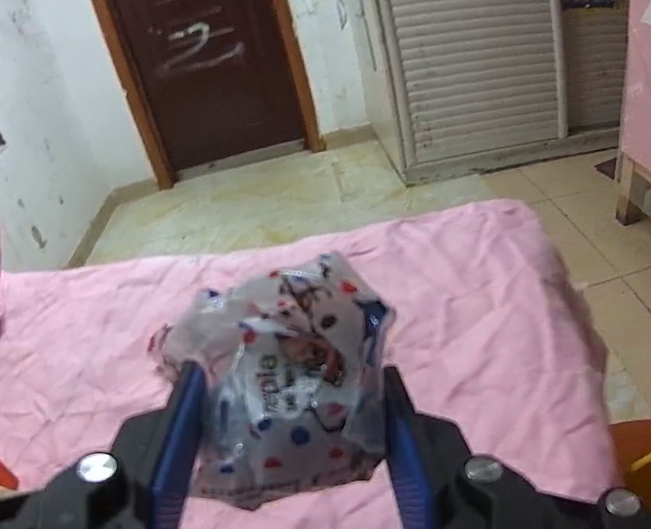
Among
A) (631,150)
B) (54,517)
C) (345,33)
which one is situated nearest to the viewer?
(54,517)

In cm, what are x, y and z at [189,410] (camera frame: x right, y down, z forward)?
(-2.9, 3.1, 9.7)

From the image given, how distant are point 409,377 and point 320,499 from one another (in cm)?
7.3

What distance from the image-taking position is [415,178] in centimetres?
195.3

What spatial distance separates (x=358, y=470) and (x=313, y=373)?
0.02m

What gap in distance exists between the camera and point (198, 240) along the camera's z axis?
1955 millimetres

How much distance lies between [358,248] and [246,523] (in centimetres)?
18.6

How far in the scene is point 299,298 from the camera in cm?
11.2

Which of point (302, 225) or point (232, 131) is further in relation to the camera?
point (232, 131)

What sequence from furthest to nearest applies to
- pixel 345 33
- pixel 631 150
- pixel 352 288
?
1. pixel 345 33
2. pixel 631 150
3. pixel 352 288

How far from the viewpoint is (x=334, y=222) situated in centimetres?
185.7

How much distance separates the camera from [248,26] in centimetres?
210.8

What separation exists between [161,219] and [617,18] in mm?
2312

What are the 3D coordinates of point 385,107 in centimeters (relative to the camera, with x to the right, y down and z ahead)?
(25.3, -64.1, 189.5)

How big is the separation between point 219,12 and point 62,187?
1.11m

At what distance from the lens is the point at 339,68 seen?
7.343 feet

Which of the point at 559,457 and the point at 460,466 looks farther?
the point at 559,457

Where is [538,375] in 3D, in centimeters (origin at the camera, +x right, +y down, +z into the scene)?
(9.6, 4.9, 19.6)

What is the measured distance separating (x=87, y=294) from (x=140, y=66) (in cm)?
220.0

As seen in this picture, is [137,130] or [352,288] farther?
[137,130]

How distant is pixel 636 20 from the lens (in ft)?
3.54

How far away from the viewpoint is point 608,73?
5.772ft

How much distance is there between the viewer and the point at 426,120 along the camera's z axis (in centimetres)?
180.8
